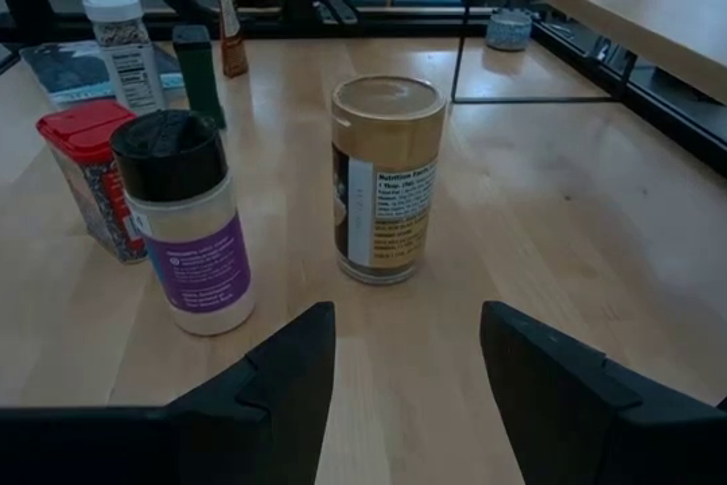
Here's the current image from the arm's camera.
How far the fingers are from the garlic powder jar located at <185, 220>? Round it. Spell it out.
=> Twelve centimetres
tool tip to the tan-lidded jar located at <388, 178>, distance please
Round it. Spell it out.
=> Thirteen centimetres
